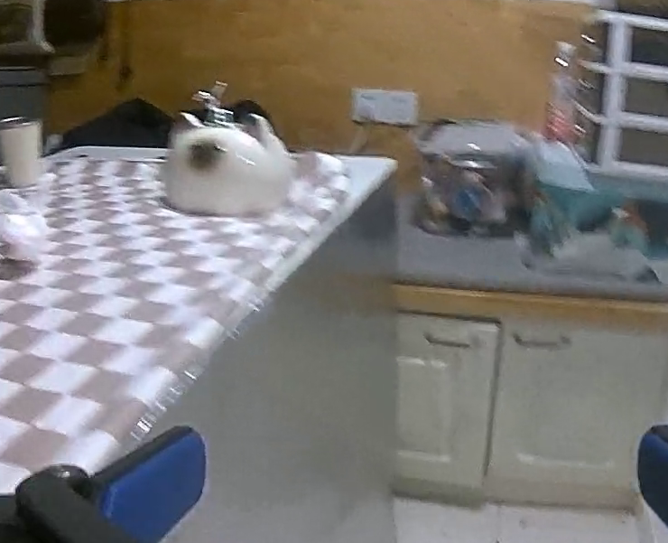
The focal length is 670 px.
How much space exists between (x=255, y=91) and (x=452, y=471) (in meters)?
1.135

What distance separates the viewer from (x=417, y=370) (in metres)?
1.305

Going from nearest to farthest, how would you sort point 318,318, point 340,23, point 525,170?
point 318,318, point 525,170, point 340,23

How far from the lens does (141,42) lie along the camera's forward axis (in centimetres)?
187.7

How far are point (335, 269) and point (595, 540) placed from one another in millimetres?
903

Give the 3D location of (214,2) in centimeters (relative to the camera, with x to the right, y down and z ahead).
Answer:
(-35.7, -75.7, 178.9)

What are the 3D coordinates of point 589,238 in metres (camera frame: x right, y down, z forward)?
(0.472, -0.062, 1.186)

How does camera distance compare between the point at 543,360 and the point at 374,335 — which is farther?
the point at 543,360

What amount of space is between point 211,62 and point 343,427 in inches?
51.83

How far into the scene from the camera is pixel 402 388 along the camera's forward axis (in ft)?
4.355

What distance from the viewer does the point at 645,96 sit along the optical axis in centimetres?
107.6

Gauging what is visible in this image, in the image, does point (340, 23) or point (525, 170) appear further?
point (340, 23)

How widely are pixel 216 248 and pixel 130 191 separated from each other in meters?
0.302

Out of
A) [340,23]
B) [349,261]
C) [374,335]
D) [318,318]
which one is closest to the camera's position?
[318,318]

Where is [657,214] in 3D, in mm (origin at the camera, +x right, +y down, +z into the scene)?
(594, -106, 1137)

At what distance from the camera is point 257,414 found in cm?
57.7

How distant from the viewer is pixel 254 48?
5.905 ft

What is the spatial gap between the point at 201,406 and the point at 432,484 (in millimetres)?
1043

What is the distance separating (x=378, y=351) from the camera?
1042 millimetres

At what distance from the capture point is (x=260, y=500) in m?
0.586

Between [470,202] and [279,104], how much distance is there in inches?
26.94

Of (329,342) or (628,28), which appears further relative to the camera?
(628,28)

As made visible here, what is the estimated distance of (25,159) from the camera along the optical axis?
98.6 centimetres
